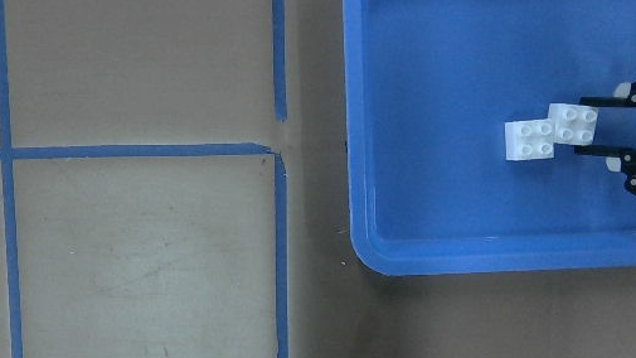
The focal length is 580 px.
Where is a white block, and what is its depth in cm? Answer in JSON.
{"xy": [529, 138], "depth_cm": 47.7}
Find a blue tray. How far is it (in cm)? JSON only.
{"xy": [474, 33], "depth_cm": 49.0}
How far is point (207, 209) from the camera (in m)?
0.513
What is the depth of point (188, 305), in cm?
52.2
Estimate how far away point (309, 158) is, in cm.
50.6
